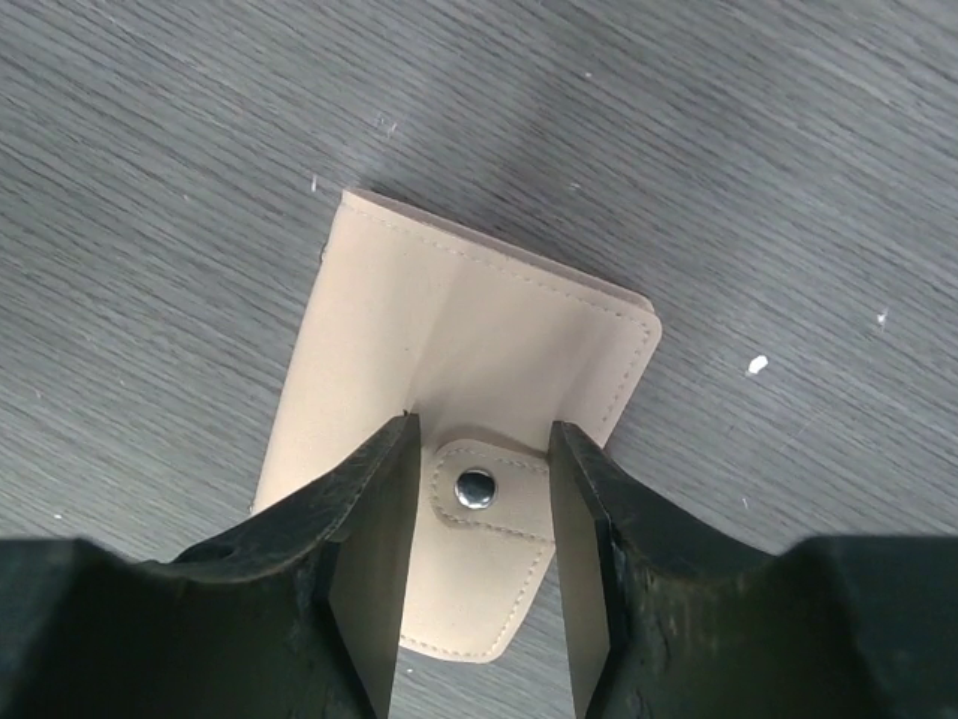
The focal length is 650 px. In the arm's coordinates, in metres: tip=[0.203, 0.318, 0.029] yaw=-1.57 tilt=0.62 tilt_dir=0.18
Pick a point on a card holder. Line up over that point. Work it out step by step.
Card holder: at (452, 331)
Going straight down, the gripper lands at: (479, 431)
Offset right in the image ≈ -0.006 m
Offset up in the image ≈ 0.023 m
Image right, in the arm's axes = (cos(yaw), sin(yaw)) = (cos(-1.57), sin(-1.57)) = (0.001, -1.000)
Image up, in the arm's axes = (-sin(yaw), cos(yaw)) = (1.000, 0.001)
Move = offset right × image right + offset up × image up = -0.006 × (0.001, -1.000) + 0.023 × (1.000, 0.001) = (0.023, 0.006) m
Target = tip + move = (0.203, 0.318) + (0.023, 0.006) = (0.226, 0.324) m
Length of the move = √(0.023² + 0.006²) = 0.024 m
Lined up to begin with (within 0.02 m)? 0.024 ≥ 0.02, so no
